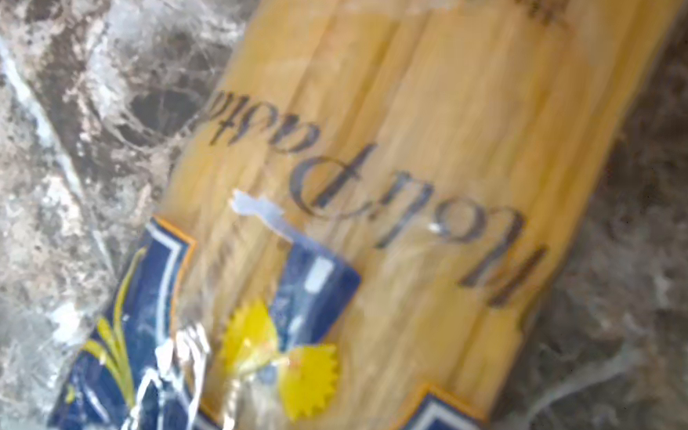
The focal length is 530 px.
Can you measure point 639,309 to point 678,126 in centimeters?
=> approx. 3.6 cm
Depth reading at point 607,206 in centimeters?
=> approx. 11.5 cm
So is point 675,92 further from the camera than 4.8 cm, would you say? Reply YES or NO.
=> YES
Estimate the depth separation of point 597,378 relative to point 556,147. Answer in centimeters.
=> approx. 3.4 cm
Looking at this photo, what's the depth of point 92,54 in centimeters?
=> approx. 12.0 cm
